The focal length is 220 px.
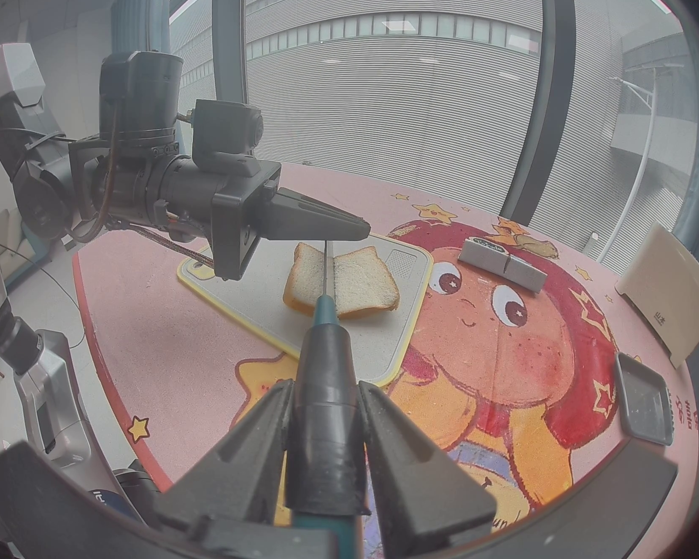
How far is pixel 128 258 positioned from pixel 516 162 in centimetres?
109.1

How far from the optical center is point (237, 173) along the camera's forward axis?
0.375 ft

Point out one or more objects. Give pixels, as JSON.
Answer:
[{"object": "small dark rectangular tray", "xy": [645, 399]}]

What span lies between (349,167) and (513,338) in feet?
3.319

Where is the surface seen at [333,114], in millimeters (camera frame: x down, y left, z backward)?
(-758, 57, -853)

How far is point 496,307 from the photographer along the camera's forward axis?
214 mm

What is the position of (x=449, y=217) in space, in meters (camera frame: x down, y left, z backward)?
(-0.111, -0.184, -0.378)

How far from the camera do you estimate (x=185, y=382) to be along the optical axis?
127 mm

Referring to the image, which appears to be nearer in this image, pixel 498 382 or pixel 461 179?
pixel 498 382

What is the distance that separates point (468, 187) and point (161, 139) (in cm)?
95.1

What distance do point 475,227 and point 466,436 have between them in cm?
33.9

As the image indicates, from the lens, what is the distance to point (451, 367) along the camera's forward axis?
0.163 m

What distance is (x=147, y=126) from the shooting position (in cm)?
8.2

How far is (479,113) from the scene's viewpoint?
1.970 ft

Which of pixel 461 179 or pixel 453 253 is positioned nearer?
pixel 453 253

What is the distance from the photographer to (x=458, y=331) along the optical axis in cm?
19.0

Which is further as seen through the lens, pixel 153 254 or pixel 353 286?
pixel 153 254

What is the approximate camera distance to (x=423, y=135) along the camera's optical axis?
0.751 metres
